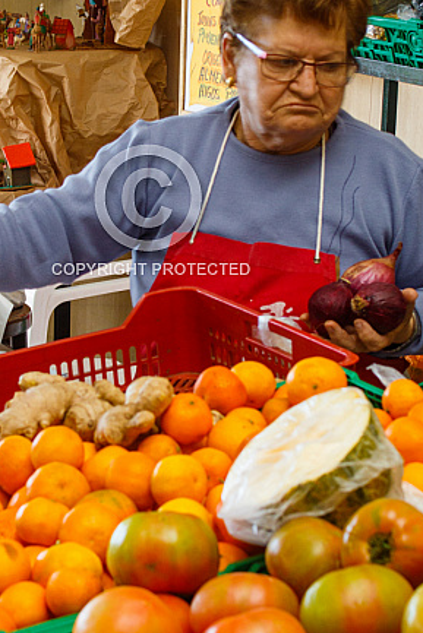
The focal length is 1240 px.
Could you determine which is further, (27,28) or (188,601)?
(27,28)

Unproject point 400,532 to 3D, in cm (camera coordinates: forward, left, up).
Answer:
(107, -16, -18)

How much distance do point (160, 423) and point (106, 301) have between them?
3361mm

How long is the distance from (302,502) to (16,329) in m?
1.71

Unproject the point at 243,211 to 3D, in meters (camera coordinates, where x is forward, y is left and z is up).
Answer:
(2.26, -0.06, 0.19)

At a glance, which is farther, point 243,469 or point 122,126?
point 122,126

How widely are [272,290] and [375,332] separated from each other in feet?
0.86

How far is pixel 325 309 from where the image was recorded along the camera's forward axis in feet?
6.69

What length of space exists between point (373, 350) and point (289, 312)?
7.7 inches

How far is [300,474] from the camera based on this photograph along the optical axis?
1.16 meters

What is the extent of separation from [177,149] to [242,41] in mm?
250

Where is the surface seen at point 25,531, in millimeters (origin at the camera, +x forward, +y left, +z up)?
(1292, 192, -221)

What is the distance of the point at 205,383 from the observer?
1.61 metres

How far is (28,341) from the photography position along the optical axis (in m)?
3.07

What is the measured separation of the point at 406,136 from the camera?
3.85m

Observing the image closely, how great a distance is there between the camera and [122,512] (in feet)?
4.29

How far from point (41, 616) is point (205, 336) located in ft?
2.96

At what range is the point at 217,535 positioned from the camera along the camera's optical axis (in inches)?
50.5

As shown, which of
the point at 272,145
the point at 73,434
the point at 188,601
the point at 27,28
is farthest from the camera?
the point at 27,28

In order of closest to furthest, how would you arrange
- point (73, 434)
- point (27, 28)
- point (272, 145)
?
point (73, 434), point (272, 145), point (27, 28)

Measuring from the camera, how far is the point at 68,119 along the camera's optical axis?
15.8ft

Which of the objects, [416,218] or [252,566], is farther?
[416,218]

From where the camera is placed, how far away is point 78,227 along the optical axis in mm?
2327
